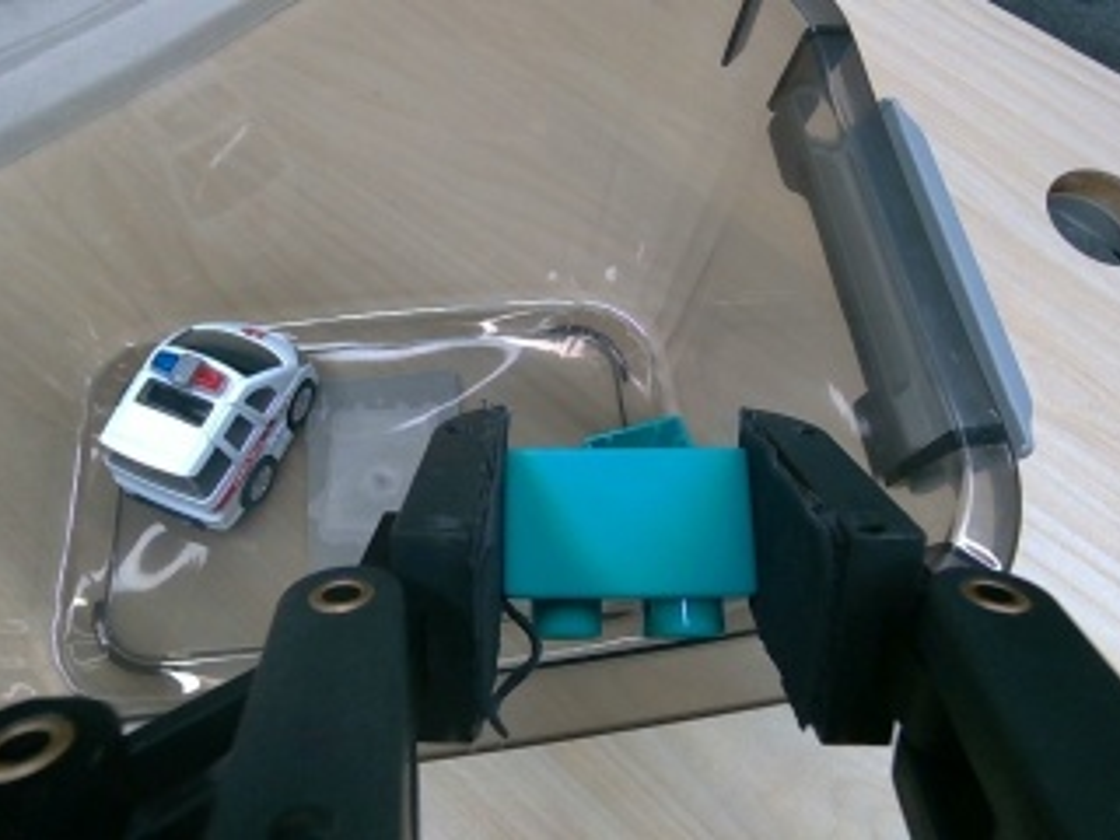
Q: how wide would u say the toy police car located at (211, 411) is
A rough figure will do.
A: I'd estimate 0.05 m.
Q: Depth reading at the toy police car located at (211, 411)? A rough figure will do.
A: 0.21 m from the camera.
